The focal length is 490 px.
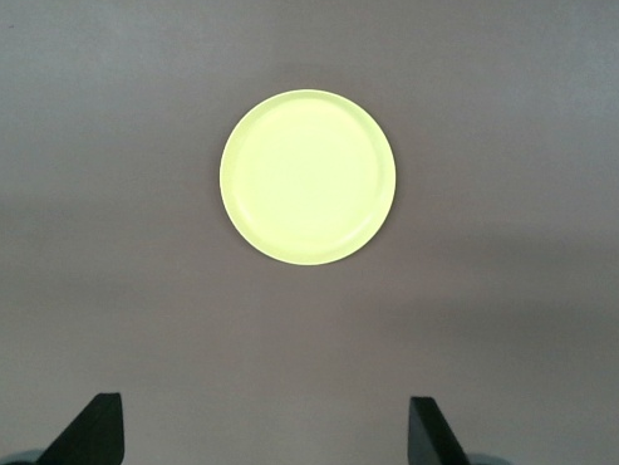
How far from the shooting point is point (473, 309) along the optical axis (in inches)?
21.81

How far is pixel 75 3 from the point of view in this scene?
0.499m

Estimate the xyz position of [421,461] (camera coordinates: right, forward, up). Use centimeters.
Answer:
(3.1, 13.4, -6.3)

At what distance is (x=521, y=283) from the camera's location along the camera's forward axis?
545 mm

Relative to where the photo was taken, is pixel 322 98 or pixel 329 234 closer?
pixel 322 98

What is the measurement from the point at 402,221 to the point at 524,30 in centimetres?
22.9

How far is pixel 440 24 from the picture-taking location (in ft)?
1.614

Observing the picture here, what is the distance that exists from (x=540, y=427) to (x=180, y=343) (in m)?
0.442

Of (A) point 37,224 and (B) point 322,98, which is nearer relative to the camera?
(B) point 322,98

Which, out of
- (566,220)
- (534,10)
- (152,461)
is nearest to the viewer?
(534,10)

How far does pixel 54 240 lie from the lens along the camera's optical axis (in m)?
0.554

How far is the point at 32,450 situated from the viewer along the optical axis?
2.008 feet

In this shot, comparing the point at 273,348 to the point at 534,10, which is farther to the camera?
the point at 273,348

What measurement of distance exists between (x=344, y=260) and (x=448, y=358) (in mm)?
170

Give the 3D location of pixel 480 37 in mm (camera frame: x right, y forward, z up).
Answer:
(173, 493, 199)

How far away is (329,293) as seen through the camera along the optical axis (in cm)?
55.7

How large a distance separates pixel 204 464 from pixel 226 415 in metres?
0.077

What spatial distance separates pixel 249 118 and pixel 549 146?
318mm

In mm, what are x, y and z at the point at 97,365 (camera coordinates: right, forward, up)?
(-259, 586, -161)

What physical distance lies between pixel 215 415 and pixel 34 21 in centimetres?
48.8

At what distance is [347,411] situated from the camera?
58.7cm

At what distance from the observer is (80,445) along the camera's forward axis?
0.395 ft

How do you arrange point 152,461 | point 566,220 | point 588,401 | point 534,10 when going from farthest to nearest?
point 152,461
point 588,401
point 566,220
point 534,10
